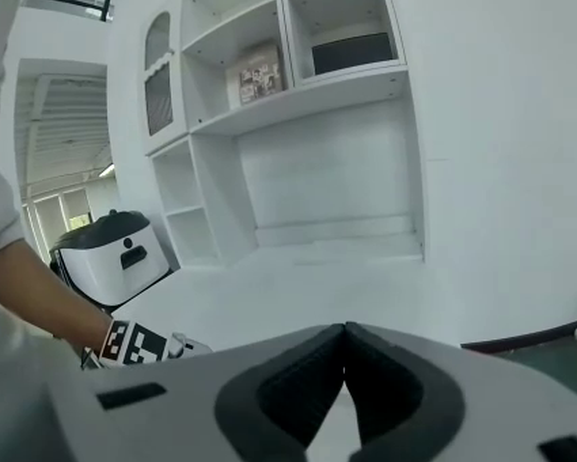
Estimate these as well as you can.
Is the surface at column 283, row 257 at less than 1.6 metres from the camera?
Yes.
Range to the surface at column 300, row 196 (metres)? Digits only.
0.821
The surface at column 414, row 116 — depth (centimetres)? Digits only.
37.2
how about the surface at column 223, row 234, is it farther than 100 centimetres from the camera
No.
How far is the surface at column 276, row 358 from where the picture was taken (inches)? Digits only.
3.0
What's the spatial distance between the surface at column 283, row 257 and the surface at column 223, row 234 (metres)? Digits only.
0.239
